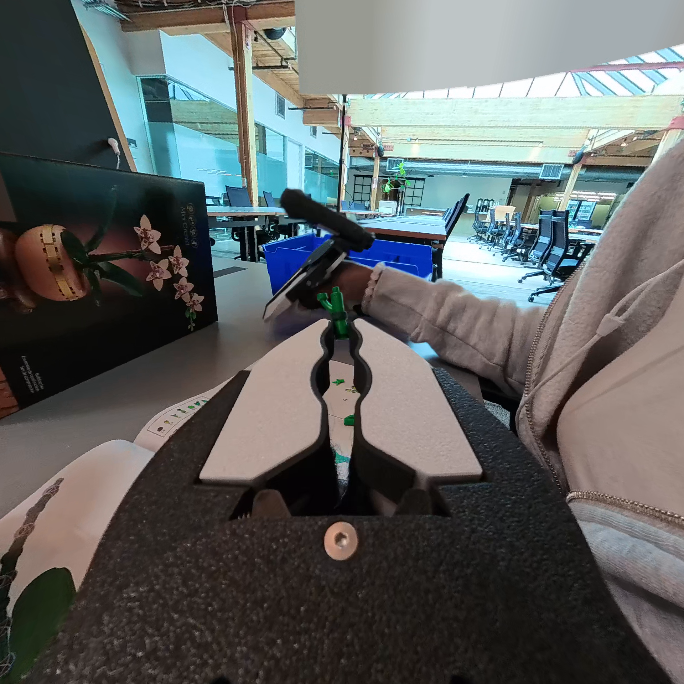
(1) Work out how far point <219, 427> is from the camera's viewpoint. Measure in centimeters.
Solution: The depth is 7.6cm.
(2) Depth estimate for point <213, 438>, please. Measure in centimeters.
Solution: 7.3cm or so.
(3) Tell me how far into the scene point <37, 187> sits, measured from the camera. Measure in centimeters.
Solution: Point <37, 187> sits about 22.0cm away.
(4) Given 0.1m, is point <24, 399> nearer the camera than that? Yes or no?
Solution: no
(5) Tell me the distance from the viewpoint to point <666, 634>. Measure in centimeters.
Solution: Somewhere near 12.5cm.
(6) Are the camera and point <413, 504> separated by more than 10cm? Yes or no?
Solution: no
